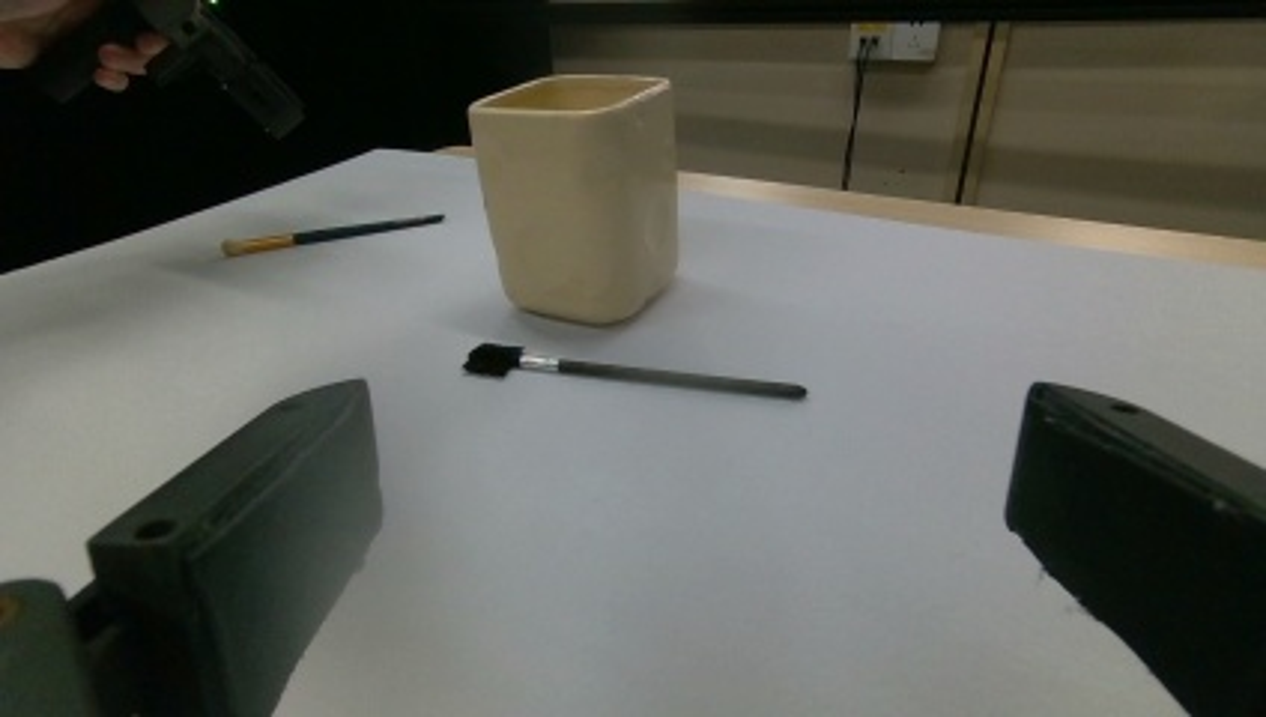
### Reading the photo row by row from the top, which of the black brush near <643, 371> or the gold-ferruled brush near <329, 237> would you reach first?
The gold-ferruled brush.

### Suppose a haze effect is added that grows stronger toward the top of the picture; which of the black brush near <643, 371> or the cup looks hazier?
The cup.

### Relative to the black brush near <643, 371>, does the gold-ferruled brush near <329, 237> belong to the foreground or the background of the shot?
The background.

### Would a left-to-right scan of this photo reach the black brush near <643, 371> before the gold-ferruled brush near <329, 237>?
No.

### If this image were rotated 180 degrees, on which side of the cup would the gold-ferruled brush near <329, 237> be, left or right?
Right.

### Suppose a depth sensor read the cup as exactly as far away as the gold-ferruled brush near <329, 237>, and the reading for the gold-ferruled brush near <329, 237> was accurate. Was the reading for the cup too low or too high?
Too high.

